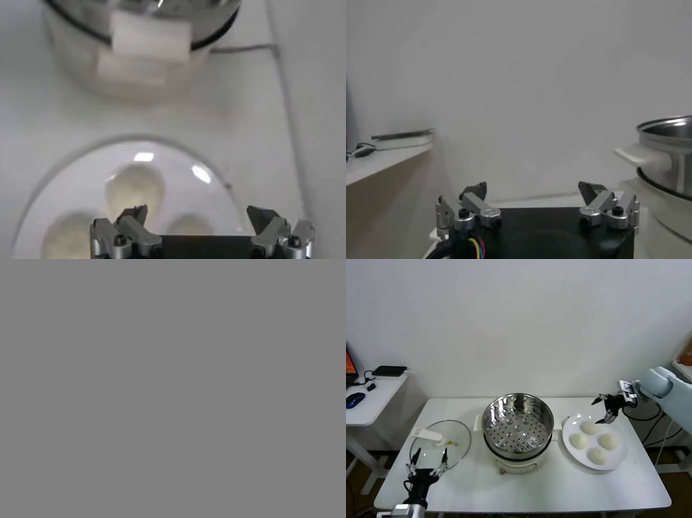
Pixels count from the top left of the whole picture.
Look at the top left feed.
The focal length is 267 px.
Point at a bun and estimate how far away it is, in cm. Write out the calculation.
Location: (135, 186)
Opposite edges: (107, 189), (162, 200)
Size in pixels = sqrt((162 - 107)^2 + (200 - 189)^2) = 56 px
Actual size: about 8.0 cm
Distance from the camera = focal length * actual size / size in pixels = 267 * 8.0 / 56 = 38.1 cm
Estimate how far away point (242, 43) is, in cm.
51.1
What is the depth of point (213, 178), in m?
0.414
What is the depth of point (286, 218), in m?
0.433
